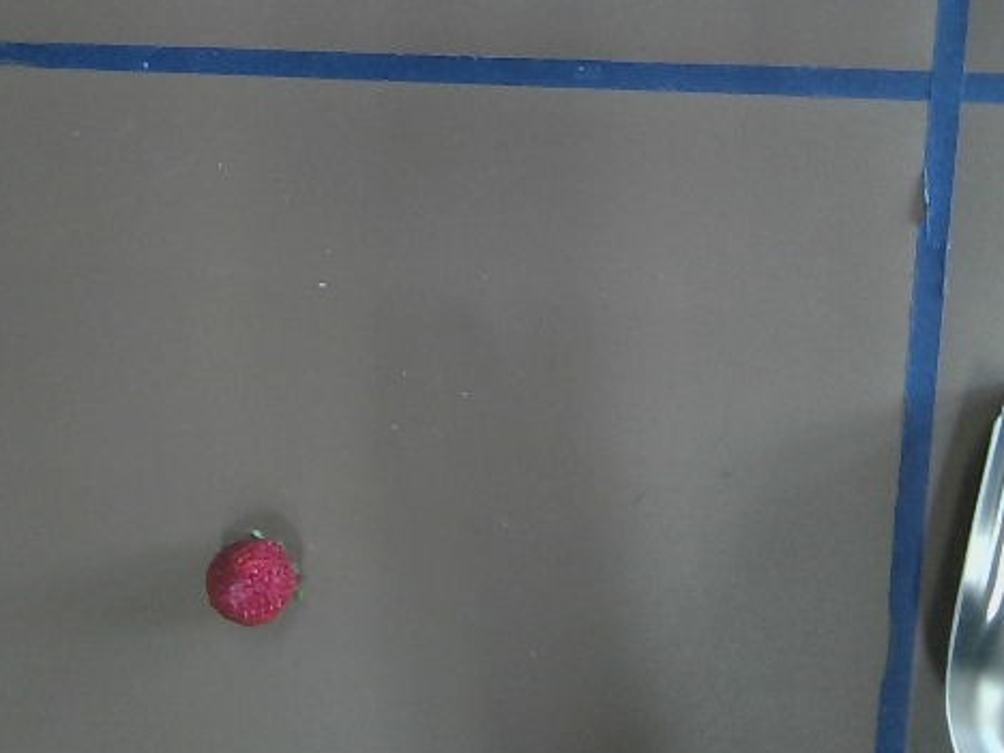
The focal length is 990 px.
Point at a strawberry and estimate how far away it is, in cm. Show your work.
Pixel: (249, 578)
Endpoints: (222, 550), (282, 610)
Span in the image = sqrt((282 - 222)**2 + (610 - 550)**2) = 85 px
Actual span ~ 3.1 cm
Depth = focal length * actual span / span in the image = 990 * 3.1 / 85 = 36.1 cm
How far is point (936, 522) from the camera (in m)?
0.341
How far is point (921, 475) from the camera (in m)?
0.341
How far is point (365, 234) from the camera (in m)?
0.367
